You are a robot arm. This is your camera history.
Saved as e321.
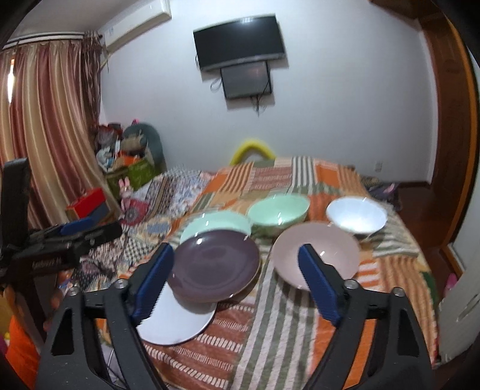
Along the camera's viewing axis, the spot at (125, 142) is 1.63 m out.
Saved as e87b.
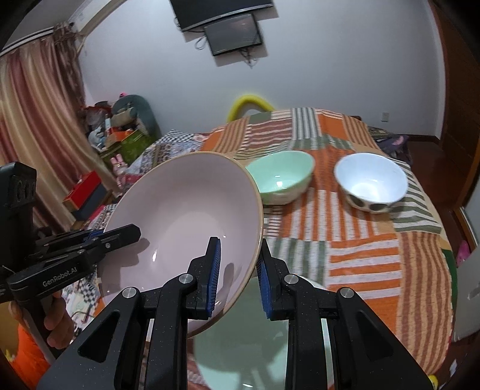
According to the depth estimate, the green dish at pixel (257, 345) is 0.19 m from the camera.
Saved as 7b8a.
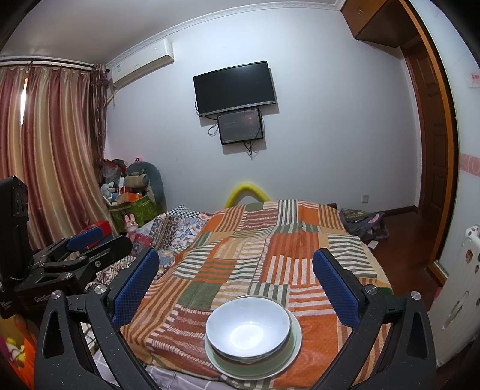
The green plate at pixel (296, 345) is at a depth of 0.25 m.
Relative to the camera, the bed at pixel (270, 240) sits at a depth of 0.64 m.
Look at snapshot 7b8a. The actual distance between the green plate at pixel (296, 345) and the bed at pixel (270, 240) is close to 0.41 m.
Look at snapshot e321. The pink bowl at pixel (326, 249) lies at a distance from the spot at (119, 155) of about 1.85 m.
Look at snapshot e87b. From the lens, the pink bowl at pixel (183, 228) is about 0.18 m away.
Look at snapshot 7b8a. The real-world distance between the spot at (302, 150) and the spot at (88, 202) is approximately 2.20 m.
